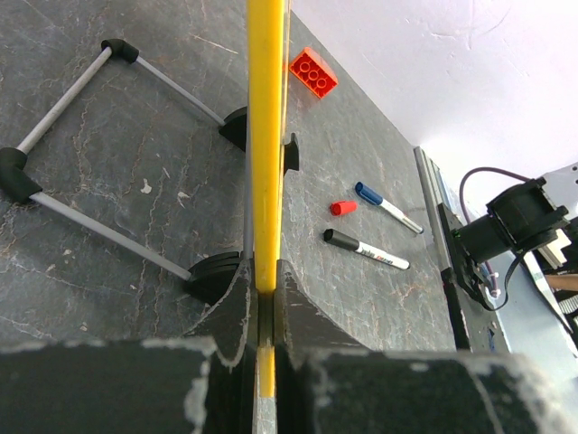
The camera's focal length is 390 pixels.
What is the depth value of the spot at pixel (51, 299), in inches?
6.0 inches.
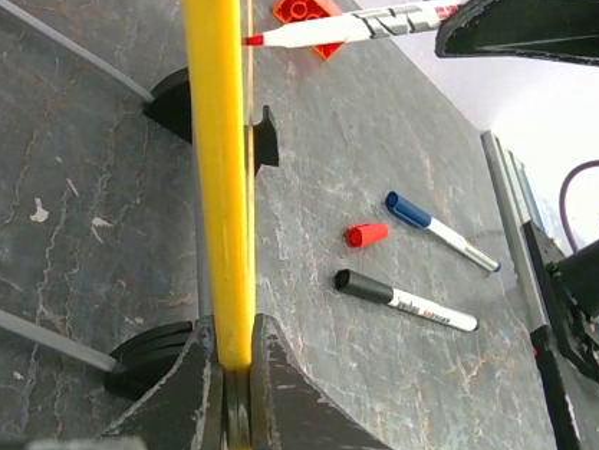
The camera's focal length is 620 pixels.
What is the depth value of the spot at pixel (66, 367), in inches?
7.3 inches.
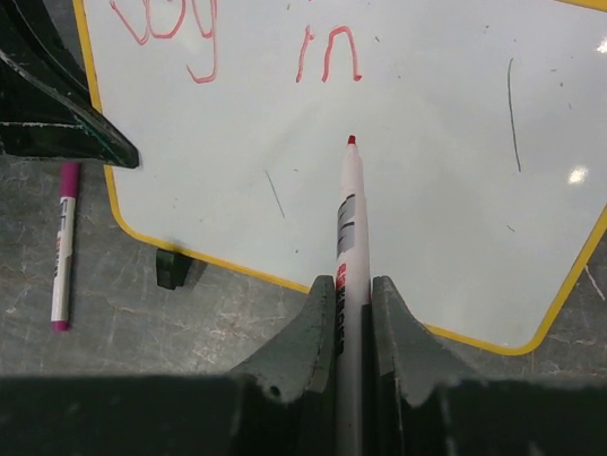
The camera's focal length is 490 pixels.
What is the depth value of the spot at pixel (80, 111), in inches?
11.9 inches.
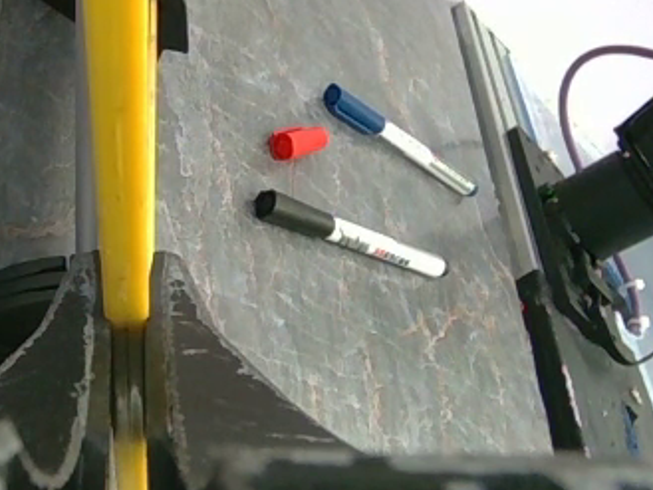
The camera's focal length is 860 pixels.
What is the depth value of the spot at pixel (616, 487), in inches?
1.5 inches.
